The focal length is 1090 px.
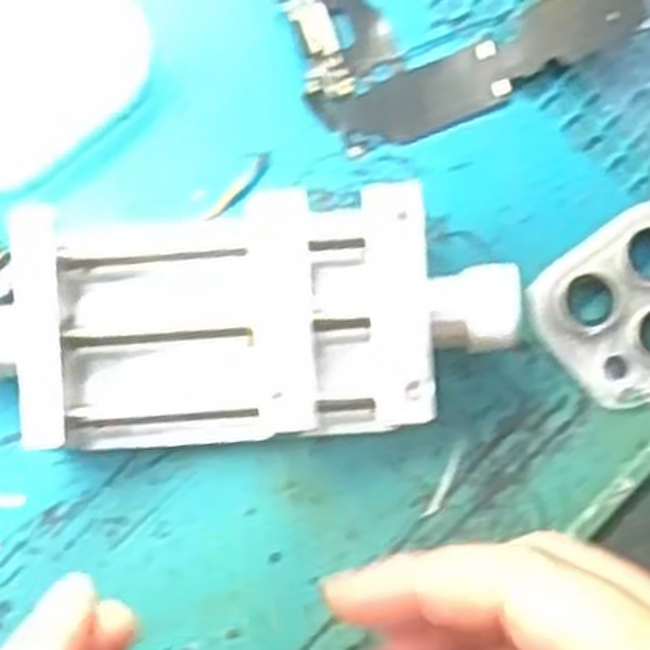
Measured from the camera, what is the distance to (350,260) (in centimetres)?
26.3

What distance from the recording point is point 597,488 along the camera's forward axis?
0.28 metres

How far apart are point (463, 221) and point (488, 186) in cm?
1.1

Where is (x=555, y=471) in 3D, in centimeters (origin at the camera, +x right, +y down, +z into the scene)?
(6.0, 3.9, 28.4)

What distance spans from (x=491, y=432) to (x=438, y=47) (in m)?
0.10

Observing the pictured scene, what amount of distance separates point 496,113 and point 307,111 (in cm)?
5.0

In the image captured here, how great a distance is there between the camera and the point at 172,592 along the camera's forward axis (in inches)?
11.08

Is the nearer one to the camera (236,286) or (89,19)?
(236,286)

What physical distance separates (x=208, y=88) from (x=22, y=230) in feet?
0.22

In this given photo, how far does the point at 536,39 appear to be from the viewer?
0.957 ft

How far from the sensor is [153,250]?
11.28 inches

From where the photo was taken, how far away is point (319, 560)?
281 mm

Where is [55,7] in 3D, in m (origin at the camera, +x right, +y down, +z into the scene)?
(-0.070, -0.081, 0.296)

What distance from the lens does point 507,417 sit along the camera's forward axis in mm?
286

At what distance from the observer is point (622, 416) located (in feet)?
0.94

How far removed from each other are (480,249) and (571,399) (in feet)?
0.15

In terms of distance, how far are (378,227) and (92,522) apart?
0.352 feet

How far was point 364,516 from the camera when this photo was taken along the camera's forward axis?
28.2 centimetres

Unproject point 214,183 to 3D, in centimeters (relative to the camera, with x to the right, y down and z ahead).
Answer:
(-2.9, -3.6, 29.4)
